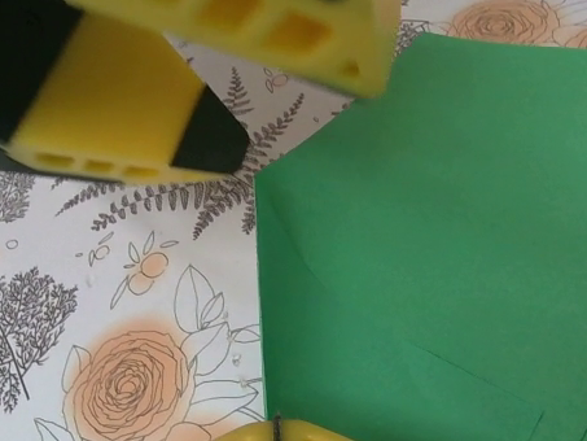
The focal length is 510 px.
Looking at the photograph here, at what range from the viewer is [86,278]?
17.9cm

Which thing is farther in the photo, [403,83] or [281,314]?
[403,83]

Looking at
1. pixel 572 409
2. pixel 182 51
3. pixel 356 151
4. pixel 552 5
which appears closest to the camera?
pixel 572 409

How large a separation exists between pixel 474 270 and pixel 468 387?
0.099 feet

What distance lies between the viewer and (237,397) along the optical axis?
0.138 metres

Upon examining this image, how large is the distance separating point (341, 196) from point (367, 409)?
0.064 m

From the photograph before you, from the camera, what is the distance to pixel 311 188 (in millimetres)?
162

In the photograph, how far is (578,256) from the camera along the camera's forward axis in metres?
0.126

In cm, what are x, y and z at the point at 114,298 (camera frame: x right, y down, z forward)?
(-6.2, 2.7, 17.0)

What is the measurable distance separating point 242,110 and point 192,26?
145 millimetres

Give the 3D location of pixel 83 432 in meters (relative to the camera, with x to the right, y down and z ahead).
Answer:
(-0.062, 0.062, 0.141)

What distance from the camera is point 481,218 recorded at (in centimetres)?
13.8

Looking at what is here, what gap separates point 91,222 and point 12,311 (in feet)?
0.144

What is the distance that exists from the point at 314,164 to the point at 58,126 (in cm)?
7.8

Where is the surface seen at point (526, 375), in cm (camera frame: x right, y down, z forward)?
(5.3, 3.5, 11.4)

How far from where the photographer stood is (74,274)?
0.181 m

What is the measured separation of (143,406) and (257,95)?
0.447ft

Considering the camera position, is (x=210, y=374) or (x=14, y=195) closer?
(x=210, y=374)

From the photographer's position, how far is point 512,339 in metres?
0.119

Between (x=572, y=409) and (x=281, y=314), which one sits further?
(x=281, y=314)

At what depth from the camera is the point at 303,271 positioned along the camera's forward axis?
0.485 feet

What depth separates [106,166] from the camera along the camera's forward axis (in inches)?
5.54

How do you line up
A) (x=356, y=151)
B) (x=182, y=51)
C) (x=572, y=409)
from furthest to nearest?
(x=182, y=51) → (x=356, y=151) → (x=572, y=409)
